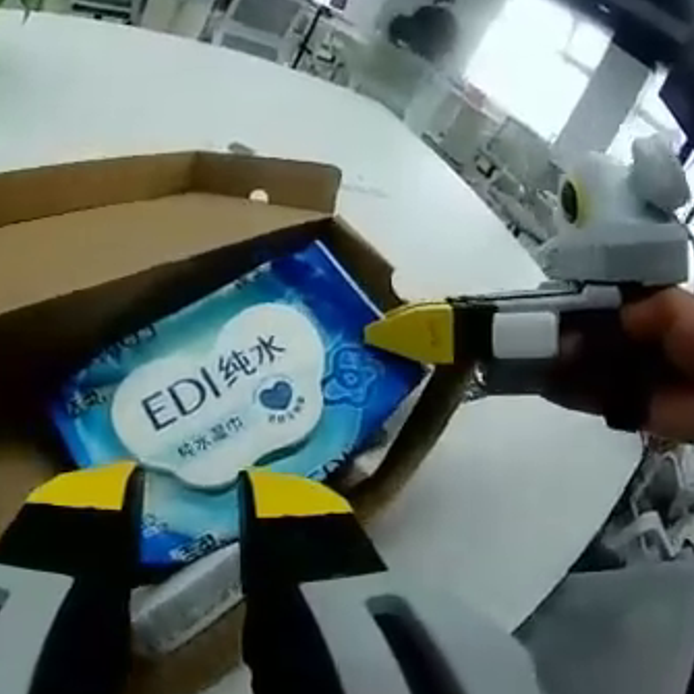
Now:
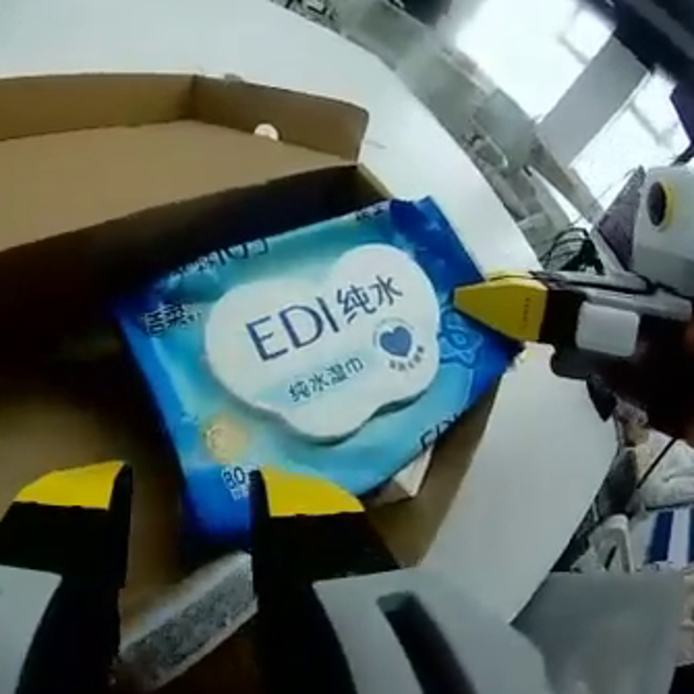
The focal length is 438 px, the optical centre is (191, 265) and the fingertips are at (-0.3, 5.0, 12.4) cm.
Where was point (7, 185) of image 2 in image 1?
[49, 255]
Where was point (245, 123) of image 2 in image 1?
[241, 190]
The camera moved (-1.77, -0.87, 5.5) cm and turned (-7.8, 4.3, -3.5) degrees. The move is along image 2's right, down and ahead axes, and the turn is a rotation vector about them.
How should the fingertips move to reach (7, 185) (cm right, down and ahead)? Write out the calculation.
In image 1: (49, 255)
Lens distortion: too large to triangulate
Depth by eye ≈ 16.4 cm
Right of the camera ≈ -7.5 cm
Down from the camera ≈ -3.3 cm
From the fingertips = (right, down, depth) - fingertips = (-7.5, -3.3, 16.4) - (-0.3, 5.0, 12.4) = (-7.2, -8.3, 4.0) cm
Is that point where the fingertips would close? no
